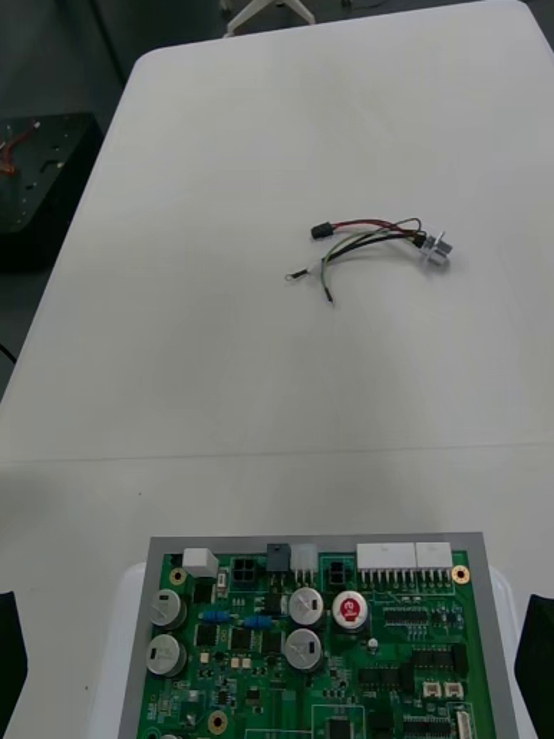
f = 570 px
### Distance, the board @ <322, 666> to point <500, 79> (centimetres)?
85.7 centimetres

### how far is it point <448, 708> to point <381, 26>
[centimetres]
107.1 centimetres

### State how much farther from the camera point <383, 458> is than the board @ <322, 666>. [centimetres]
21.8 centimetres

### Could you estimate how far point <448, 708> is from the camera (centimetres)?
27.5 centimetres

